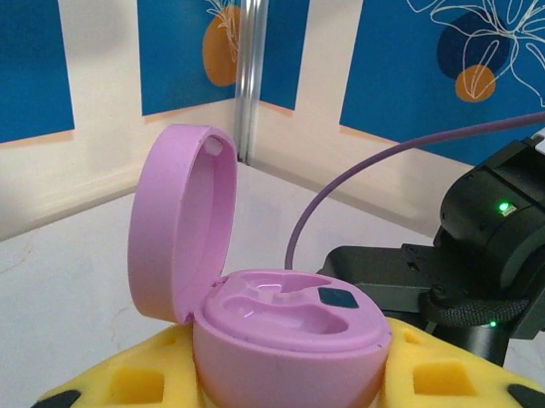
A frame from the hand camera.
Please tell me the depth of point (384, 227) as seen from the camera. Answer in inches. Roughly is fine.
It's roughly 28in from the lens.

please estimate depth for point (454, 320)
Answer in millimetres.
It's 202mm away.

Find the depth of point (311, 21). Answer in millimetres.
That's 763mm.

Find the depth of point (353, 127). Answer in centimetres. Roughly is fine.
It's about 78cm away.

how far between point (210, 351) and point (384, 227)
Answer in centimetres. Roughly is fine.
Around 67cm.

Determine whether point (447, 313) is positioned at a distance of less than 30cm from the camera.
Yes.

